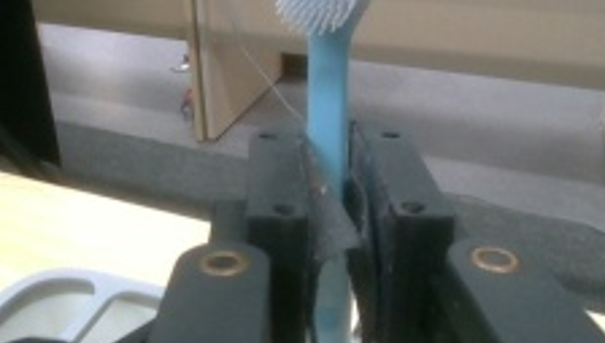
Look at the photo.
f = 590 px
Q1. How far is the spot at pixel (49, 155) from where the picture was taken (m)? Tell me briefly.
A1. Relative to the camera, the spot at pixel (49, 155) sits at a depth of 1.40 metres.

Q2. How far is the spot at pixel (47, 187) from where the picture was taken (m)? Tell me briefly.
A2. Relative to the camera, the spot at pixel (47, 187) sits at a depth of 0.47 metres.

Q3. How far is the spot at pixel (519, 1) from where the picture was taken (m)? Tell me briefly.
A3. Relative to the camera, the spot at pixel (519, 1) sits at a depth of 1.32 metres.

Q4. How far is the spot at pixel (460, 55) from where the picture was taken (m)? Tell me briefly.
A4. Relative to the camera, the spot at pixel (460, 55) sits at a depth of 1.43 metres.

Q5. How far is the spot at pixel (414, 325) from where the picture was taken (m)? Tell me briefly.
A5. Relative to the camera, the spot at pixel (414, 325) sits at a depth of 0.08 metres.

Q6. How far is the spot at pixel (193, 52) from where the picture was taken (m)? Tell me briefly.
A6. Relative to the camera, the spot at pixel (193, 52) sits at a depth of 1.63 metres.

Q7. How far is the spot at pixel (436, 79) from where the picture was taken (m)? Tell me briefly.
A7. The spot at pixel (436, 79) is at a depth of 2.29 metres.

